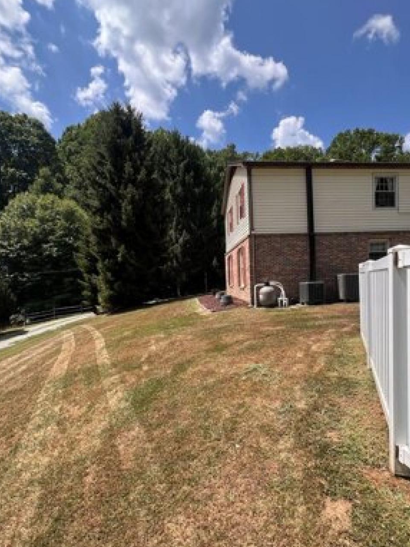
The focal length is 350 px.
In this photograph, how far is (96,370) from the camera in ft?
23.0

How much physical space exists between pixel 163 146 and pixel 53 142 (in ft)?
131

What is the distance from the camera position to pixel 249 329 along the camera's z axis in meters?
8.38

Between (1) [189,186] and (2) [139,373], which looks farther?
(1) [189,186]

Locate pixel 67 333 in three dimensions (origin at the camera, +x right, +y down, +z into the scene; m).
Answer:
(-5.91, 2.60, 15.47)

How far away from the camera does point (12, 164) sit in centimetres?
5815

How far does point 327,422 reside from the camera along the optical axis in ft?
10.7

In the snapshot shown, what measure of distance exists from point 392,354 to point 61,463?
3.50m

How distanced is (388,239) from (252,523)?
14.0 meters

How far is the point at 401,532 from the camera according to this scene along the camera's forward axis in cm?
192

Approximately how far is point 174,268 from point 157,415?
77.4ft

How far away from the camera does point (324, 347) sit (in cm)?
583

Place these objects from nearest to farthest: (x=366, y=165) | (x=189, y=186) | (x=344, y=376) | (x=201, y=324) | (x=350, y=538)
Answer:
1. (x=350, y=538)
2. (x=344, y=376)
3. (x=201, y=324)
4. (x=366, y=165)
5. (x=189, y=186)

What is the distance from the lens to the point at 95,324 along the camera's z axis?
16470 millimetres

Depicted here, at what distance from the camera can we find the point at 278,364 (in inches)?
208

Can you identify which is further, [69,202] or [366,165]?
[69,202]

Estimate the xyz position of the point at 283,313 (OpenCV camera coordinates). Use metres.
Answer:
(2.39, 1.24, 10.68)

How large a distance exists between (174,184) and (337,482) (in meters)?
29.5

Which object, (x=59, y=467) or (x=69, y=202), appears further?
(x=69, y=202)

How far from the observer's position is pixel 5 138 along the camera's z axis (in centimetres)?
5953

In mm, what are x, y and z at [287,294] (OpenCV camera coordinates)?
(3195, 817, 13480)

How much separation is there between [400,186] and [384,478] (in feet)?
46.9

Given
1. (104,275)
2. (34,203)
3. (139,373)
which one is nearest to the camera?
(139,373)
